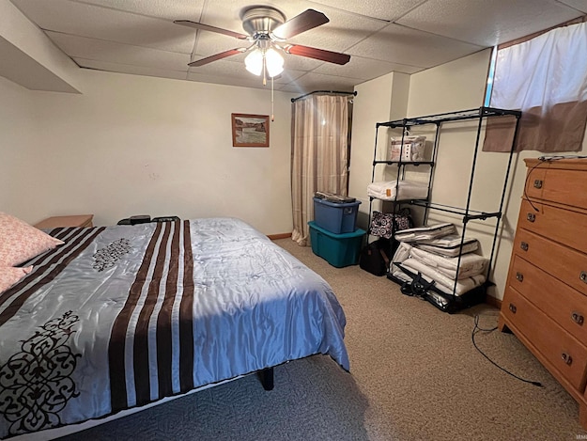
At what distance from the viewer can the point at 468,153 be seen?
2.62m

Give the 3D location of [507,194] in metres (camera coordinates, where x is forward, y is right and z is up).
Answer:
(2.32, 1.80, 0.22)

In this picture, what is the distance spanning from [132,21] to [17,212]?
2.16 metres

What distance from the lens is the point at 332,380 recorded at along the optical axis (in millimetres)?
1664

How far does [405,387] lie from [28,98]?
421 centimetres

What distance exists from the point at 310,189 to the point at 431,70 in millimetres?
1934

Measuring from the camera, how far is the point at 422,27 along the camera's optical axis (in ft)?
6.53

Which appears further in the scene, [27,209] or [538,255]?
[27,209]

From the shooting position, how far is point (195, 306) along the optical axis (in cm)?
123

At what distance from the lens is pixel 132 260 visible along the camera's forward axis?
1.76 m

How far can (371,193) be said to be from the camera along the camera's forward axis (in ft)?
10.3

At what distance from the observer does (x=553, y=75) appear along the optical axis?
78.6 inches

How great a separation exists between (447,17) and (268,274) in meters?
2.04

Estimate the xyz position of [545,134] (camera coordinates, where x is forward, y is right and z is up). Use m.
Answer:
(2.06, 1.87, 0.64)

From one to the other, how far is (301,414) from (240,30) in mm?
2588

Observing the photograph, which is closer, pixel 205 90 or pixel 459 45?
pixel 459 45

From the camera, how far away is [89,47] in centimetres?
241

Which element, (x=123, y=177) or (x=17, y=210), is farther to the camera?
(x=123, y=177)

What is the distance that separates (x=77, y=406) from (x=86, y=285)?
23.8 inches

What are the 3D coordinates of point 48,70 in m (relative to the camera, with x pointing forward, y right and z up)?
(2.27, -2.04, 1.24)

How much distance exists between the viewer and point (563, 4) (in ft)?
5.48

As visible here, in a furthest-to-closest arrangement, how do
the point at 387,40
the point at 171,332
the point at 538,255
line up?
the point at 387,40
the point at 538,255
the point at 171,332

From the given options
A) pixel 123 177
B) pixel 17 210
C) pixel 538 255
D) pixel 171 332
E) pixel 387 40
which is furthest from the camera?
pixel 123 177
